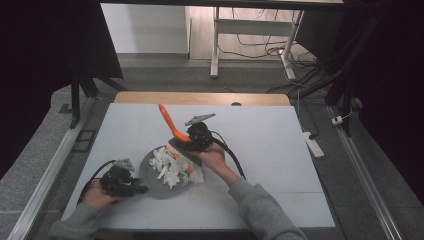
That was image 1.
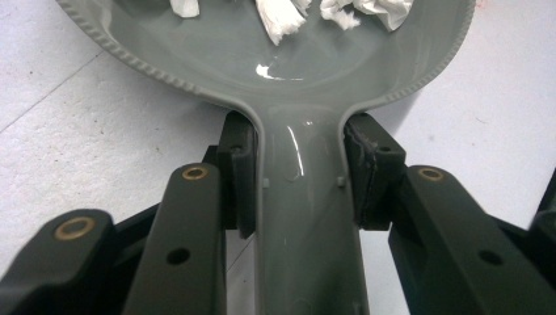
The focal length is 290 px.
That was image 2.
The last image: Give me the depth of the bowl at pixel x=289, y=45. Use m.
0.122 meters.
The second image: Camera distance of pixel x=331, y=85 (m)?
About 0.119 meters from the camera.
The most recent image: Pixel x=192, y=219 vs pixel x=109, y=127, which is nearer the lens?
Pixel x=192, y=219.
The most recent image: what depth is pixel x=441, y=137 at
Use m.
0.137 meters, roughly.
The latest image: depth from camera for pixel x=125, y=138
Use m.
Looks like 0.107 meters.
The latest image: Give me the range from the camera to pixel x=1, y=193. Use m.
0.095 meters from the camera.
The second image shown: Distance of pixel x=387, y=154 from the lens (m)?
0.076 meters from the camera.
